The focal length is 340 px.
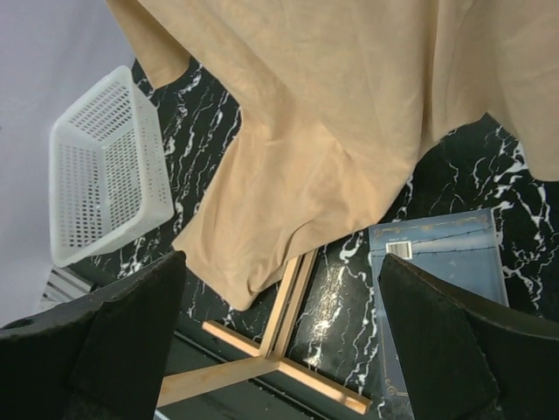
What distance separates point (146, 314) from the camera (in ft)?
0.35

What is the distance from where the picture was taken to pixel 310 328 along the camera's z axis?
478mm

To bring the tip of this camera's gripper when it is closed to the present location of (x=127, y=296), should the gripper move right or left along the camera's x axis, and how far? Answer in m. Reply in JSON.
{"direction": "left", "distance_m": 0.042}

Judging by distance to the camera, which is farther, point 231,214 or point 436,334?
point 231,214

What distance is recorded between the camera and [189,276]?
0.61m

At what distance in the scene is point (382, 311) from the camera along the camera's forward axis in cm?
42.3

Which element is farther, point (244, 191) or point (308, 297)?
point (244, 191)

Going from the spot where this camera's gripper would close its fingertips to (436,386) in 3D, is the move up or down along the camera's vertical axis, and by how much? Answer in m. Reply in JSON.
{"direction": "down", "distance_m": 0.029}

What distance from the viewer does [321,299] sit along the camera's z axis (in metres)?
0.48

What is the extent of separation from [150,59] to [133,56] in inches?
19.00

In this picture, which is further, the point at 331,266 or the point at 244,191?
the point at 244,191

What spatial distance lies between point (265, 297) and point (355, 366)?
16.3 cm

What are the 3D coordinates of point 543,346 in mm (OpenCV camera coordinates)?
(42, 21, 55)

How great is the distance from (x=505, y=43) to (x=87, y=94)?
0.77 metres

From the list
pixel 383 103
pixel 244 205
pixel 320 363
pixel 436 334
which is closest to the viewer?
pixel 436 334

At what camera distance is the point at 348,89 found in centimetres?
30.9

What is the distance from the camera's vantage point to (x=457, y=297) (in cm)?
9.3

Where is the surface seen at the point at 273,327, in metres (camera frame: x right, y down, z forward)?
(-0.012, 0.154, 0.462)

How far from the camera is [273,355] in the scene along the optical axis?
0.47 metres

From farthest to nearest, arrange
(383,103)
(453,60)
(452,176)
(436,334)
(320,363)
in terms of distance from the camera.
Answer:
(320,363)
(452,176)
(383,103)
(453,60)
(436,334)

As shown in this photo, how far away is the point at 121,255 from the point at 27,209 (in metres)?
0.25

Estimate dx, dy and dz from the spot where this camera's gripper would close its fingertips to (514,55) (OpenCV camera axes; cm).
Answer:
(12.4, -10.3, 2.9)

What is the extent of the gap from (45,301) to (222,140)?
58.6 cm

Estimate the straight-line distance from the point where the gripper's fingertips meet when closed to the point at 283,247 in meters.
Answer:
0.33

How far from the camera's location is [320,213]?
0.46m

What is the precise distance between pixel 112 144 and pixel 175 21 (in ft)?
1.63

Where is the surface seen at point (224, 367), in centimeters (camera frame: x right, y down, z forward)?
(-6.5, 17.0, 37.5)
